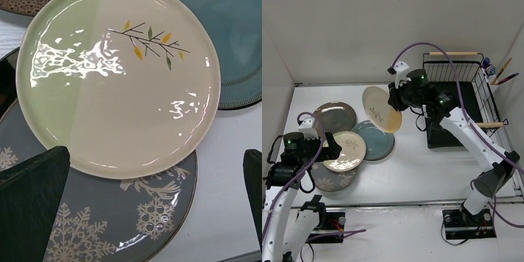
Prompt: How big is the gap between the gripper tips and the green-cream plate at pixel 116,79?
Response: 0.169 metres

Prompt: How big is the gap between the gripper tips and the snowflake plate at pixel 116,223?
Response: 0.185 metres

